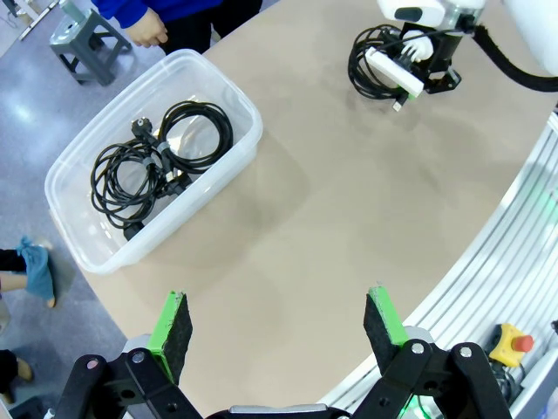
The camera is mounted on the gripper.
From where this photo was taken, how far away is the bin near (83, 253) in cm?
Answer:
39.3 cm
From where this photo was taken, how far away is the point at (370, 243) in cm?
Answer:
47.4 cm
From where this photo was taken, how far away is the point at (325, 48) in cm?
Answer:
54.3 cm
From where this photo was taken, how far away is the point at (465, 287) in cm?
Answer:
58.6 cm
